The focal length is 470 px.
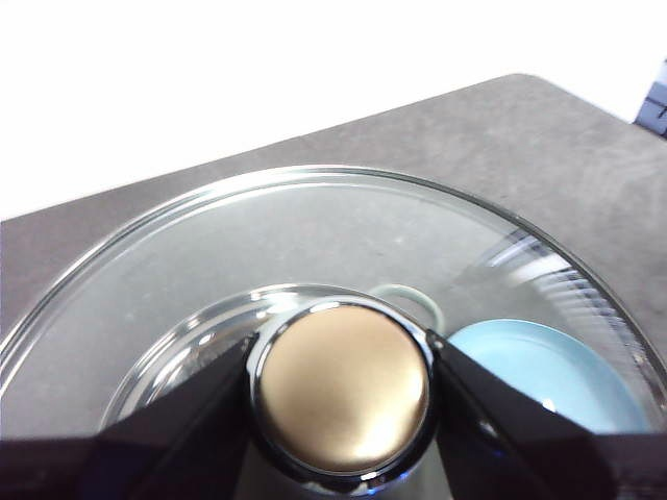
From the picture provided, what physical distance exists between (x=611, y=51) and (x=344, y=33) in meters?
0.80

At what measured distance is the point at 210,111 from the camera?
0.67 m

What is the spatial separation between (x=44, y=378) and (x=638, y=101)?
160.9 centimetres

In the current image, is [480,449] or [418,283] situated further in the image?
[418,283]

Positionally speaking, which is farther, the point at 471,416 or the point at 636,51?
the point at 636,51

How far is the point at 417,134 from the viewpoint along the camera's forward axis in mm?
802

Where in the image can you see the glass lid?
(312, 228)

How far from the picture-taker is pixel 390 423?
92mm

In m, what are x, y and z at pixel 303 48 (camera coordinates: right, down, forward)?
(-0.054, -0.293, 0.686)

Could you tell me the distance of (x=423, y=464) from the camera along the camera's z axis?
0.19 metres

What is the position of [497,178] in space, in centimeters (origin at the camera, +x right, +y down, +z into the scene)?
(23.8, -11.0, 72.2)

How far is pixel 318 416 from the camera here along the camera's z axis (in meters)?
0.09

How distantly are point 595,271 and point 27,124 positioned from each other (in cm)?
69.8

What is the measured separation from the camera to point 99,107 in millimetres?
578

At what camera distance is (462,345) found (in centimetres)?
49.2

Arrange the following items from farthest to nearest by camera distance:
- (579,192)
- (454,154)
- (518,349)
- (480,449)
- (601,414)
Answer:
(454,154) > (579,192) > (518,349) > (601,414) > (480,449)

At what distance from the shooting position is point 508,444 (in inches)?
3.08

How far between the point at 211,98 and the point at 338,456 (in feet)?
2.11
